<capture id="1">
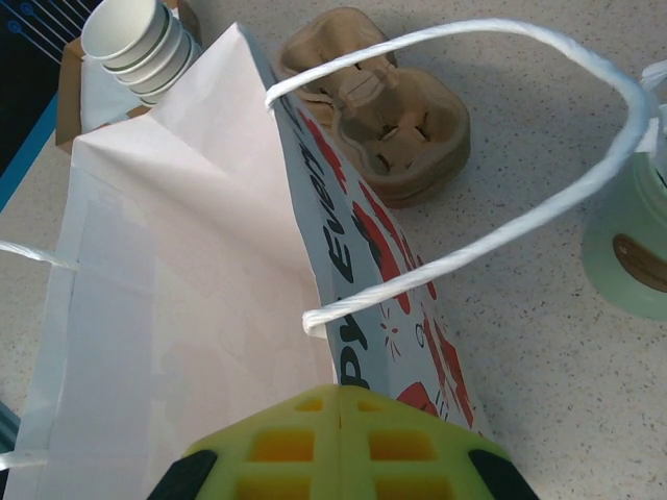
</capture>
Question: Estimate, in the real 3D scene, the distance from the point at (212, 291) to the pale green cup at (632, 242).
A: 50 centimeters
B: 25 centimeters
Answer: B

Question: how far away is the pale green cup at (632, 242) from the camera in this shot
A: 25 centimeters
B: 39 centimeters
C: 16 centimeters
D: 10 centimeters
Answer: A

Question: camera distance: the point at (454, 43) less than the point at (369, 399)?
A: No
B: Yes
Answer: A

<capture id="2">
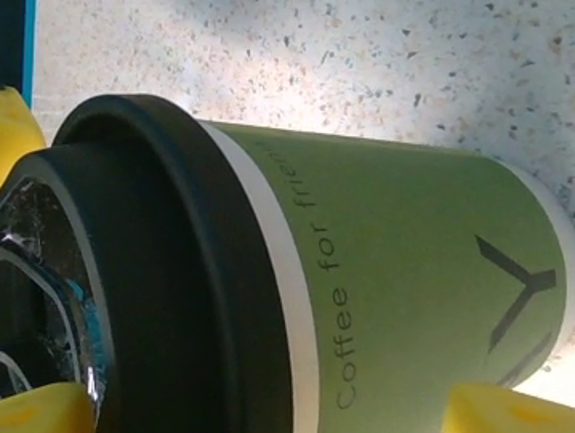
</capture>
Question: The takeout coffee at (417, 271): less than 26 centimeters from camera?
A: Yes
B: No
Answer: A

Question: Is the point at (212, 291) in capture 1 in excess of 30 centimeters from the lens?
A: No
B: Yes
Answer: A

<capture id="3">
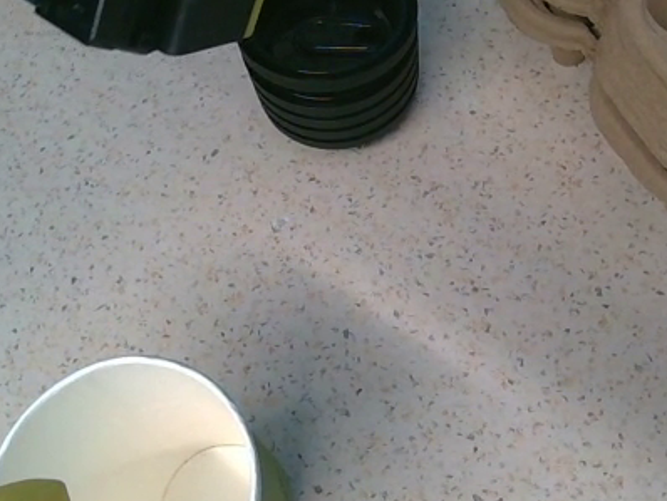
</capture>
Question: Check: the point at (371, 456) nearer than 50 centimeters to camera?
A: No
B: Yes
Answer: B

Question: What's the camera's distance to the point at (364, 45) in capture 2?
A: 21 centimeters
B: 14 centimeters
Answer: A

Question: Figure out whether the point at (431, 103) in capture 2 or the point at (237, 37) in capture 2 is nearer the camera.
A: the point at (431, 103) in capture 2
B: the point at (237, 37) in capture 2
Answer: A

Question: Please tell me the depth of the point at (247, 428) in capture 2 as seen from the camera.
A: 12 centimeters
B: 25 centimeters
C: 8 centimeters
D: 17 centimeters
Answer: C

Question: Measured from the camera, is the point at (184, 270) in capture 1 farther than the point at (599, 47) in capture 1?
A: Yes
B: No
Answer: B

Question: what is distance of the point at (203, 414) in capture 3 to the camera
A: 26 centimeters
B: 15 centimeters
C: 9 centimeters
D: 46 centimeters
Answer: A

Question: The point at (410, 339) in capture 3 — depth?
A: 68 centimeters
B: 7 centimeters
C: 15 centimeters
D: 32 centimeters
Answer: D

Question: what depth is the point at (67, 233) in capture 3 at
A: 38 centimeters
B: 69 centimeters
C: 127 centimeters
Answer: A

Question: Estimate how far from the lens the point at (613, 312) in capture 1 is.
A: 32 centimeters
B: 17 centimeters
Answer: A

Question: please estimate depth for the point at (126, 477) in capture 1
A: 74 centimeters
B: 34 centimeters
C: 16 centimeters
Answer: C

